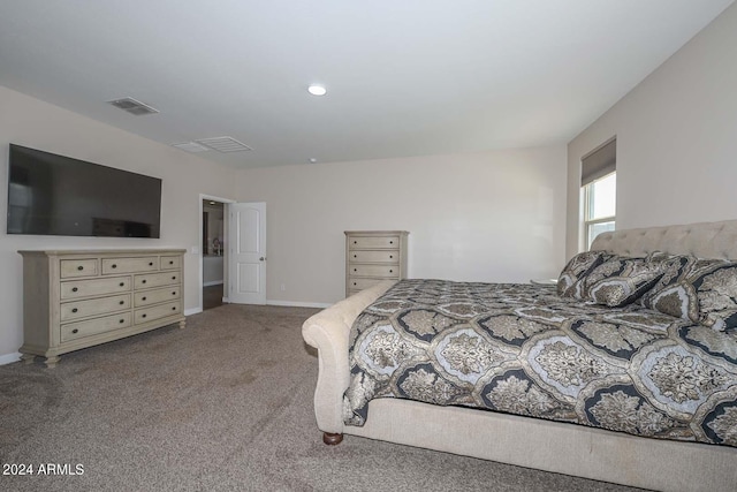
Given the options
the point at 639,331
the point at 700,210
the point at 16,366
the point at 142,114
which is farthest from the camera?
the point at 142,114

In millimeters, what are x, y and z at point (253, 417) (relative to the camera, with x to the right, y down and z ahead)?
(-744, 1114, 1993)

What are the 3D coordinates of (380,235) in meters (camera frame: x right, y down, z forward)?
(0.18, -0.16, 4.66)

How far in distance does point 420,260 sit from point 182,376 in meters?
3.62

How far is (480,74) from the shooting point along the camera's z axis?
8.48 feet

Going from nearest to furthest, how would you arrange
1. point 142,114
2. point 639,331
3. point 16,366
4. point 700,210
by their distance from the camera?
point 639,331
point 700,210
point 16,366
point 142,114

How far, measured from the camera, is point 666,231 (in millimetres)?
2354

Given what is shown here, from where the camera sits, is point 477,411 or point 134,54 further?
point 134,54

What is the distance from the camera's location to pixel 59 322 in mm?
2805

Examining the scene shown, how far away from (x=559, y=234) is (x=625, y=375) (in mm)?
3822

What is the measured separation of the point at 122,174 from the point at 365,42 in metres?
3.40

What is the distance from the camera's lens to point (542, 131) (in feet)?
13.0

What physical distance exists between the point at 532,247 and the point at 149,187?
5513mm

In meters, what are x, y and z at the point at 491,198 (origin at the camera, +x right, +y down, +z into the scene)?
(1.92, -0.74, 4.81)

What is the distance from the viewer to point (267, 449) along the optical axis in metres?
1.68

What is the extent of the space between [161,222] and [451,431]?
15.2 ft

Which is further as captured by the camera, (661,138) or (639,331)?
(661,138)

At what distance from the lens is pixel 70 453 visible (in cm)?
163

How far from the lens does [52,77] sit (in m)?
2.65

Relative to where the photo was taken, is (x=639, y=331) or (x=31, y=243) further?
(x=31, y=243)

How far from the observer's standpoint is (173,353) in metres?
3.15

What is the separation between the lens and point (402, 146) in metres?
4.57

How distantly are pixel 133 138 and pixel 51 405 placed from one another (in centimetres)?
326
